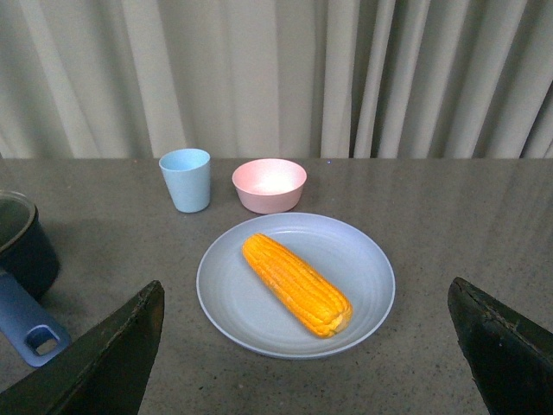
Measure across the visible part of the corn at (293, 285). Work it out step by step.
Actual span ≈ 4.8 cm
Opposite edges: (280, 299), (312, 267)
Apparent span = sqrt((312 - 280)^2 + (299 - 267)^2) = 45 px
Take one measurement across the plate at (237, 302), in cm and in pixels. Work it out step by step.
Actual span ≈ 21.6 cm
Opposite edges: (196, 285), (394, 285)
Apparent span = 394 - 196 = 198 px
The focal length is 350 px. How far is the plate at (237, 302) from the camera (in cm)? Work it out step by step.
Depth = focal length * actual span / apparent span = 350 * 21.6 / 198 = 38.2 cm
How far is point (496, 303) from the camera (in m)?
0.09
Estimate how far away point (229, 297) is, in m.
0.39
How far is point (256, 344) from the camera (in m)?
0.34
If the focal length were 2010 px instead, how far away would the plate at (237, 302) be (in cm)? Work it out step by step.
Depth = focal length * actual span / apparent span = 2010 * 21.6 / 198 = 219.3 cm
